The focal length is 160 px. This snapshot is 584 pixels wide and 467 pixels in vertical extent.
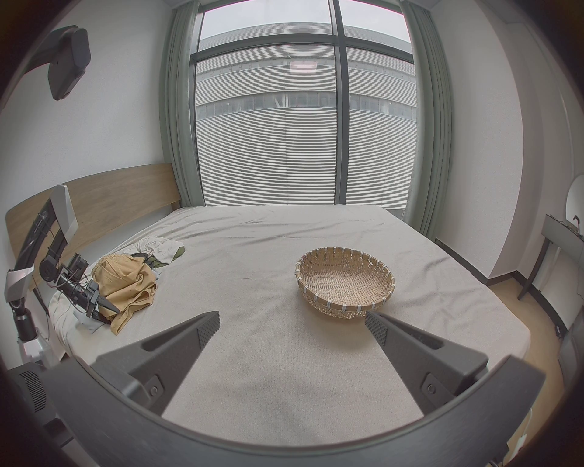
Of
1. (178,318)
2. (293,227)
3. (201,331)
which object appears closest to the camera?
(201,331)

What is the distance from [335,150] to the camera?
52.22 inches

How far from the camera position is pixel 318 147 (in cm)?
131.5

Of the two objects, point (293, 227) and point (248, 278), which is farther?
point (293, 227)

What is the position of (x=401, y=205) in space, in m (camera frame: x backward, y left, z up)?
(-1.376, -1.098, 0.295)

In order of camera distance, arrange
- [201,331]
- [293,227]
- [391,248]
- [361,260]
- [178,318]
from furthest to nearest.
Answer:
[293,227] → [391,248] → [361,260] → [178,318] → [201,331]

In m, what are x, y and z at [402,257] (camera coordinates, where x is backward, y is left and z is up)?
(-0.581, -0.470, -0.098)

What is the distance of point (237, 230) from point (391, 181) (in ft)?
4.597

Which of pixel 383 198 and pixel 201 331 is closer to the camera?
pixel 201 331

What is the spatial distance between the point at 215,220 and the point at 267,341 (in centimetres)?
94.2

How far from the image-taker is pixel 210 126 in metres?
1.224

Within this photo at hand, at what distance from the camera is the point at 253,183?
1.445 meters

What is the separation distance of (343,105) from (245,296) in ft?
4.960

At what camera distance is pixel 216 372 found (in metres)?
0.235

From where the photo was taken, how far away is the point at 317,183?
4.759 ft

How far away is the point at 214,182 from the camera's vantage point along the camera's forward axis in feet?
4.718

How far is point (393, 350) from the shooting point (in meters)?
0.061

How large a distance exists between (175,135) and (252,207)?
103.5 centimetres

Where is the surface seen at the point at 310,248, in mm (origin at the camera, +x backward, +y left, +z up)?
(-681, -80, -61)

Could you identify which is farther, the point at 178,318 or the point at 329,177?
the point at 329,177

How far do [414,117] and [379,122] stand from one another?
0.391 meters

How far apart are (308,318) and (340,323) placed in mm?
79

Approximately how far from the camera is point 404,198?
1.345 metres
